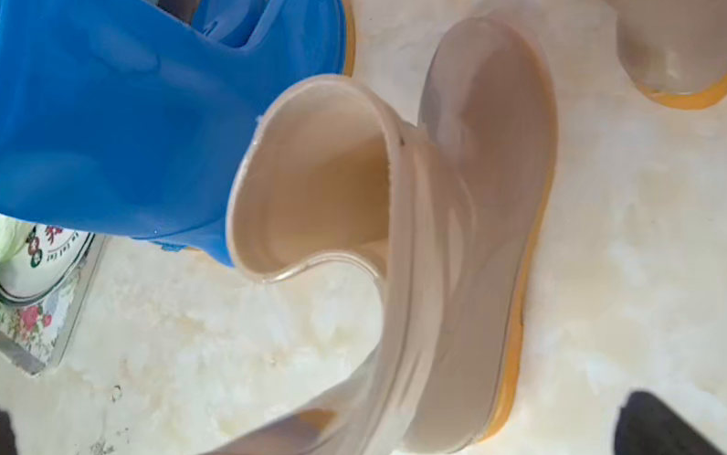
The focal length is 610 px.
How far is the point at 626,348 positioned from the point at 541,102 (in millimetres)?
139

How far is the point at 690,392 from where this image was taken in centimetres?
34.9

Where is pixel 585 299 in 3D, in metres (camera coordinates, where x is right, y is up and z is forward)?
(0.126, -0.034, 0.380)

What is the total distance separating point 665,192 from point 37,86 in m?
0.337

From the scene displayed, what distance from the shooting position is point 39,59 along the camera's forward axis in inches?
10.36

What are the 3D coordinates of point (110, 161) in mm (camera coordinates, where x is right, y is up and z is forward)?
(-130, 32, 307)

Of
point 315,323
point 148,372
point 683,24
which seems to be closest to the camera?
point 683,24

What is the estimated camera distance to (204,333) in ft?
1.695

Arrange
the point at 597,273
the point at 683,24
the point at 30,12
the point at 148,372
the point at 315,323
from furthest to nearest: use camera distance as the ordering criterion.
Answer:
the point at 148,372 > the point at 315,323 > the point at 597,273 > the point at 683,24 > the point at 30,12

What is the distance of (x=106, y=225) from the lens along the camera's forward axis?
0.325 metres

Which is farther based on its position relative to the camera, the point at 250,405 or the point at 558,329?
the point at 250,405

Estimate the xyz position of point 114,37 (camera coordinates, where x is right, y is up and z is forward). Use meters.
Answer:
(-0.133, 0.094, 0.306)

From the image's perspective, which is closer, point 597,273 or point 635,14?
point 635,14

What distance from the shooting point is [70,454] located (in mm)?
565

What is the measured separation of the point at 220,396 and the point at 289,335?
0.074 metres

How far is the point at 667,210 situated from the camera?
365 mm

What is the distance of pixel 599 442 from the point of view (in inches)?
14.41

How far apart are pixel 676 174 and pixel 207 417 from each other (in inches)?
14.30

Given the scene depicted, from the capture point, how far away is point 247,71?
41.7cm

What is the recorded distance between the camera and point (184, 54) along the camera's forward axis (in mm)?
357

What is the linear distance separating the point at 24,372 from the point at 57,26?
1.479 feet

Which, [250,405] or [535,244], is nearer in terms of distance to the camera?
[535,244]

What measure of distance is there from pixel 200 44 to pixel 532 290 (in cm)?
24.9
